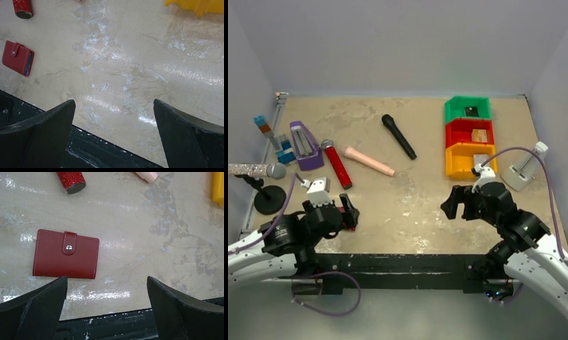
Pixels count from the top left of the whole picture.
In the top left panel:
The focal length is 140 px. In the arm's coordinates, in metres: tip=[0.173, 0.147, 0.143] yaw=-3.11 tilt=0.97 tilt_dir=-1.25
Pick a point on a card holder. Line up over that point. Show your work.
Card holder: at (17, 57)
Spot straight below the gripper: (140, 96)
Error right in the image ≈ -0.340 m
Error up in the image ≈ 0.105 m
Image right, in the arm's axes = (cos(yaw), sin(yaw)) = (cos(-3.11), sin(-3.11)) = (-1.000, -0.032)
Image up, in the arm's axes = (-sin(yaw), cos(yaw)) = (0.032, -1.000)
Move = error right × image right + error up × image up = -0.340 × (-1.000, -0.032) + 0.105 × (0.032, -1.000) = (0.343, -0.094) m
New position = tip + move = (0.173, 0.147) + (0.343, -0.094) = (0.516, 0.053) m
Distance to move = √(0.343² + (-0.094)²) = 0.356 m
Lined up already (within 0.02 m)? 0.356 ≥ 0.02, so no
